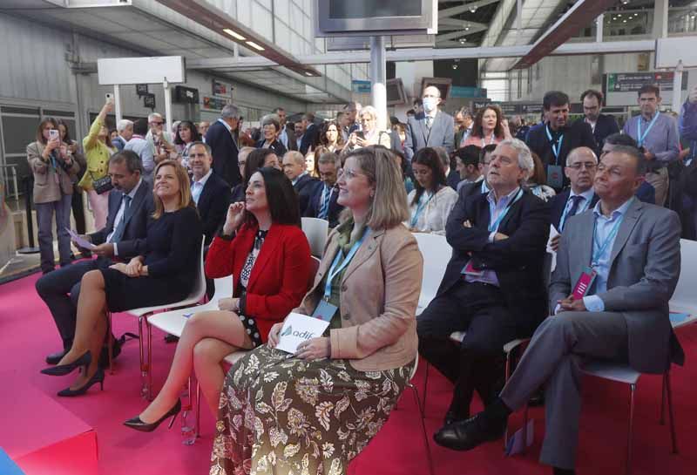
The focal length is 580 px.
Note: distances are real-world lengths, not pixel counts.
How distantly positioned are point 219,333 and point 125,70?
23.9 feet

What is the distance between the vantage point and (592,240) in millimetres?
2516

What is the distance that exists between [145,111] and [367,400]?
15.6m

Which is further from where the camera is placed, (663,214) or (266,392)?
(663,214)

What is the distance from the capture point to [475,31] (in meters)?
24.4

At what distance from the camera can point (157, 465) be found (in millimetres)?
2490

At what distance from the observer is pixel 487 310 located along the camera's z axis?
272cm

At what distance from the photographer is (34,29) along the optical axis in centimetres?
1141

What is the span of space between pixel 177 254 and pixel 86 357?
0.75 metres

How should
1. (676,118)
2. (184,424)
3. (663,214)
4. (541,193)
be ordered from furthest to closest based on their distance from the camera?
(676,118) → (541,193) → (184,424) → (663,214)

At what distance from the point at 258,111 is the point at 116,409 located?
22.5 m

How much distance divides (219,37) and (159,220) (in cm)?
1210

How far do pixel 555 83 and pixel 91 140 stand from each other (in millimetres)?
21583

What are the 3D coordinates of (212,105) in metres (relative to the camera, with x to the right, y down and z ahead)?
(-4.46, -4.33, 19.03)

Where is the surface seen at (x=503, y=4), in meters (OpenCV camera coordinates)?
(5.03, -7.56, 18.91)

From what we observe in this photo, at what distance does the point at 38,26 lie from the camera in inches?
454

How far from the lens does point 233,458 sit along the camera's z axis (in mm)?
2166

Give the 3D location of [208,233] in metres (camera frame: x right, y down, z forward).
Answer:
(-1.00, -0.03, 4.17)

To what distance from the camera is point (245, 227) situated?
282cm

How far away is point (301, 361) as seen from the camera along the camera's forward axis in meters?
2.06

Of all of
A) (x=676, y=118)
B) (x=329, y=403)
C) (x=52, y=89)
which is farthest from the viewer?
(x=52, y=89)

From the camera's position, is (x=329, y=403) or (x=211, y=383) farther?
(x=211, y=383)
